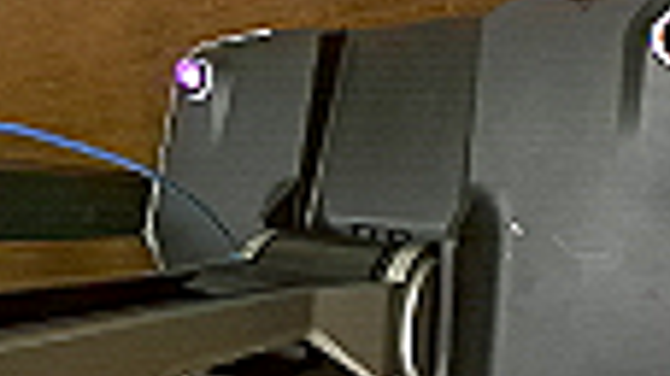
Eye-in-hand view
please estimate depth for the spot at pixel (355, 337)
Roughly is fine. 362 millimeters
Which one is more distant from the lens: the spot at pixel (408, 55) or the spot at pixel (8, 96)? the spot at pixel (8, 96)
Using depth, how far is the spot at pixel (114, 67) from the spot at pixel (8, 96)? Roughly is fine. 365 millimeters
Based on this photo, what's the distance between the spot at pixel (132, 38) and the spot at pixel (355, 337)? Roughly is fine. 958 millimeters
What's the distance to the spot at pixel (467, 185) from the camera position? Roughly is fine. 471 millimeters
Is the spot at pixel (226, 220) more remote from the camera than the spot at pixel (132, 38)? no
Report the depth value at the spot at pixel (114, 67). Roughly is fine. 1145 millimeters
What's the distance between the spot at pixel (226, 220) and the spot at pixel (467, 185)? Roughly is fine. 284 millimeters
